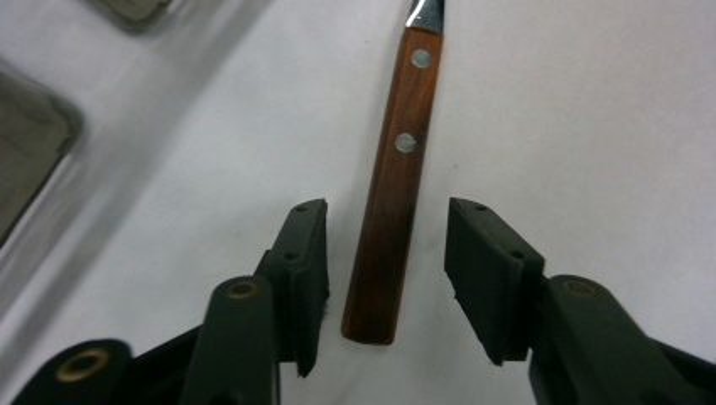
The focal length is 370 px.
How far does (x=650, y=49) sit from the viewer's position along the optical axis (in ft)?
0.42

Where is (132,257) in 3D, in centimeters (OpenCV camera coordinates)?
(-7.2, 1.7, 11.7)

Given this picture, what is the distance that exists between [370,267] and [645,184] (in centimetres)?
10.0

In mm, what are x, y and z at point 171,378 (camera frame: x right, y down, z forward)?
(-31, 29, 60)

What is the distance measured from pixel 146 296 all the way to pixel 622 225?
6.31 inches

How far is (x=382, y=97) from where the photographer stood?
0.12 m

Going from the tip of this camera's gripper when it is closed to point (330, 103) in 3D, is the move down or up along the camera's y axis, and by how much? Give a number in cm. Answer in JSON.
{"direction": "up", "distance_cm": 4.0}

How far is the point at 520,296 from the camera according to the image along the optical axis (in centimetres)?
6.9

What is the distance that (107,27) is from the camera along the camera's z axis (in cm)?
11.8

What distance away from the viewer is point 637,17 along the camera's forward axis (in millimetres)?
127

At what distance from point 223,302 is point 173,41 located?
0.320ft

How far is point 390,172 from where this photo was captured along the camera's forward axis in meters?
0.12

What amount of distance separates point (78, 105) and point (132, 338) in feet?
0.25

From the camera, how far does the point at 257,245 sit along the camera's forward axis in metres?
0.12

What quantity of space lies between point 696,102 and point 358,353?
0.477ft

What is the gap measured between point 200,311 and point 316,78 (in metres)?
0.09

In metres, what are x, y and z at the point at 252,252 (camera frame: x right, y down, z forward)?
(-0.034, 0.016, 0.119)

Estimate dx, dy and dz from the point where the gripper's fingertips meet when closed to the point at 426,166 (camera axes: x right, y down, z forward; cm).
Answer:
(1.3, -2.0, 0.9)

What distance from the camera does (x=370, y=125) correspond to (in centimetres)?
12.2

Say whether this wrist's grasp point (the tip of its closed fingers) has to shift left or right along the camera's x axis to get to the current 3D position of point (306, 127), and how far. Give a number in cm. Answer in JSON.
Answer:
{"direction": "left", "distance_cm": 2.6}

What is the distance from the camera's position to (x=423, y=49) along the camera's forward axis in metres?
0.12

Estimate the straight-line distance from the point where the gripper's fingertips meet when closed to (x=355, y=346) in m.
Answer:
0.04
